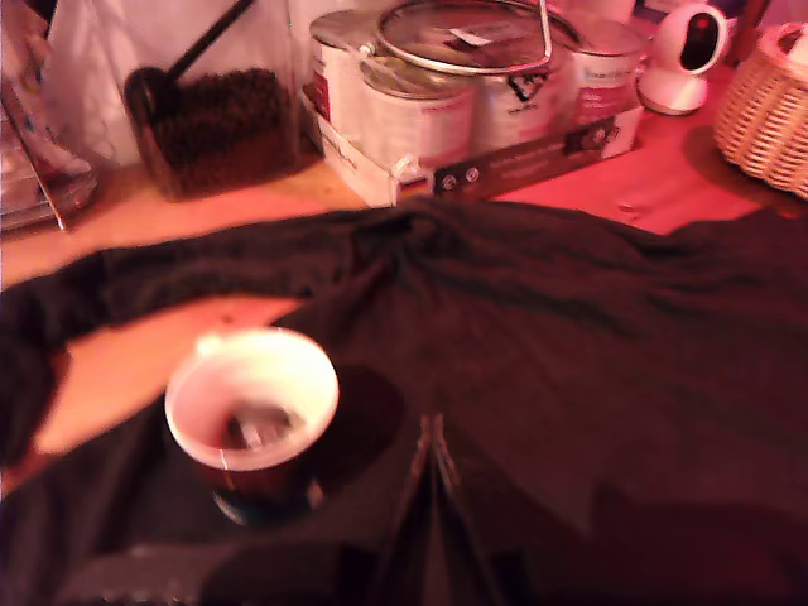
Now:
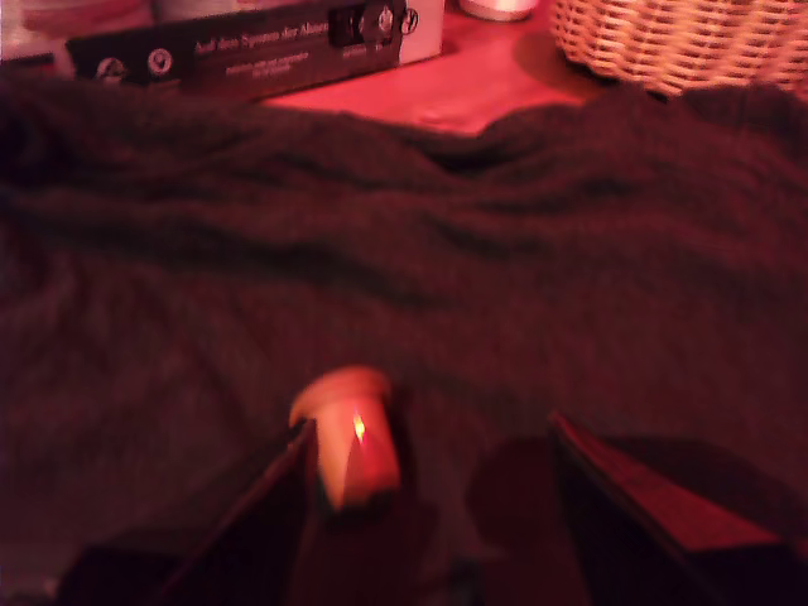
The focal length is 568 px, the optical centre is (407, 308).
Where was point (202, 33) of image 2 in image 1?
[494, 156]
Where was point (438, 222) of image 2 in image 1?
[647, 294]
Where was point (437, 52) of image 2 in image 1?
[628, 149]
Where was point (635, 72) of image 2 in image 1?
[776, 179]
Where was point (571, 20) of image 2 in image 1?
[732, 137]
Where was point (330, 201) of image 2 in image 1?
[582, 274]
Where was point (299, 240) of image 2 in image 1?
[571, 297]
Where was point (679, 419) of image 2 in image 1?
[772, 412]
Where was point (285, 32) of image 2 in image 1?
[539, 150]
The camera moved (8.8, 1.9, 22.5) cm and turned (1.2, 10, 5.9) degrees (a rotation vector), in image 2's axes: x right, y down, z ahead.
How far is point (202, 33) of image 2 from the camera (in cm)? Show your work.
Same point in image 1: (494, 156)
Lens distortion: small
Without the rotation = (494, 156) rotated by (-1.2, -10, -5.9) degrees = (379, 167)
Parallax in x = 379 - 202 = 177 px
Pixels from centre = 379 - 407 = -28 px
Depth = (focal length * move right - pixels from centre * move ahead) / parallax = (568 * 8.8 - (-28) * 22.5) / 177 = (4998.4 - (-630)) / 177 = 5628.4 / 177 = 31.8 cm
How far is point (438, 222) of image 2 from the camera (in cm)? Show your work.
Same point in image 1: (647, 294)
Lens distortion: small
Without the rotation = (647, 294) rotated by (-1.2, -10, -5.9) degrees = (535, 288)
Parallax in x = 535 - 438 = 97 px
Pixels from centre = 535 - 407 = 128 px
Depth = (focal length * move right - pixels from centre * move ahead) / parallax = (568 * 8.8 - 128 * 22.5) / 97 = (4998.4 - 2880) / 97 = 2118.4 / 97 = 21.8 cm
